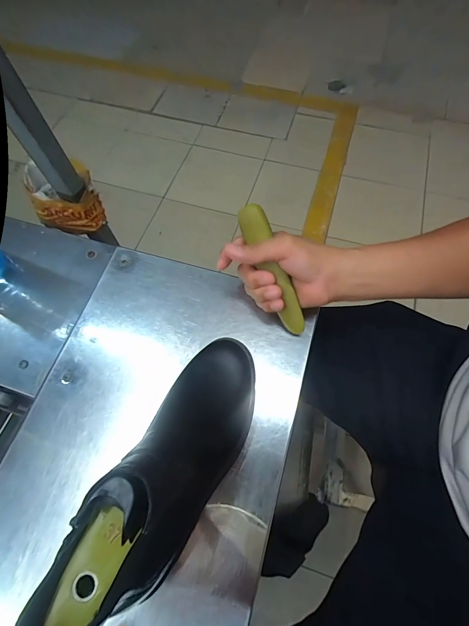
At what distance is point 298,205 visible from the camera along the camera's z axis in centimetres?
161.7

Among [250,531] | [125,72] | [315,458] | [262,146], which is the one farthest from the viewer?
[125,72]

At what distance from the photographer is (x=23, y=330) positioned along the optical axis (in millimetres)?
399

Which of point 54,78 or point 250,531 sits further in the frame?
point 54,78

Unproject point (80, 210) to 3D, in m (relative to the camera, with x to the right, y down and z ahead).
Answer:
(-0.236, -0.156, 0.466)

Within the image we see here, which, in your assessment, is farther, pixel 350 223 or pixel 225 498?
pixel 350 223

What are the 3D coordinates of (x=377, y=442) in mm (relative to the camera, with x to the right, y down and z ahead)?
(201, 182, 429)

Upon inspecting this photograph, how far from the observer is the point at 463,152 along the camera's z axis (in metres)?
1.585

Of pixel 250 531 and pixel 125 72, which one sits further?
pixel 125 72

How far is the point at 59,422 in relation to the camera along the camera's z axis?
35.2cm

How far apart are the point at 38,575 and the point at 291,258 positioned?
16.01 inches

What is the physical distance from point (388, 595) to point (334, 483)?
1.402 ft

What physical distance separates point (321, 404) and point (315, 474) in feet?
2.125

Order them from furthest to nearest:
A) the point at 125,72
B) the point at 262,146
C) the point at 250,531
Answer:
the point at 125,72
the point at 262,146
the point at 250,531

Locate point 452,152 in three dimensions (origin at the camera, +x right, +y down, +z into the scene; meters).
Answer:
(1.145, -0.846, 1.603)

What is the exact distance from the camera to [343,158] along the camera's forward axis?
1.509m

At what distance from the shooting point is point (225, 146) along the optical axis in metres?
1.559

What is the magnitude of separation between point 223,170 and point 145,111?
1.855 ft

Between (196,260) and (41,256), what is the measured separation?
991 millimetres

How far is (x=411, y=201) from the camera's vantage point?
4.929 feet

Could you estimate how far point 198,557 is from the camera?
0.388 metres

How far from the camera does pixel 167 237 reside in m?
1.375

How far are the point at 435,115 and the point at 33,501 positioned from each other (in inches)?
88.25
